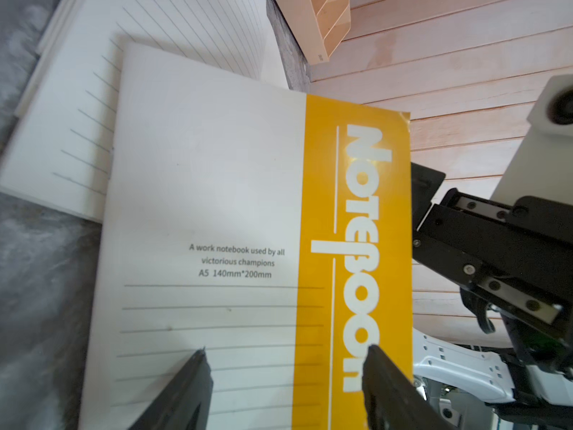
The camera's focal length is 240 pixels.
Input: Find the distance between pixel x=392, y=99 and pixel x=7, y=331. In millimetres, please.
Output: 664
Input: Pixel x=377, y=228 is how far from pixel x=326, y=70 (millimetres)?
Output: 582
Input: Tell me which of pixel x=7, y=331 and pixel x=165, y=119 is more distant from the lens.
Output: pixel x=165, y=119
Input: What's the camera depth reading for pixel x=377, y=228 (millimetres)?
Output: 120
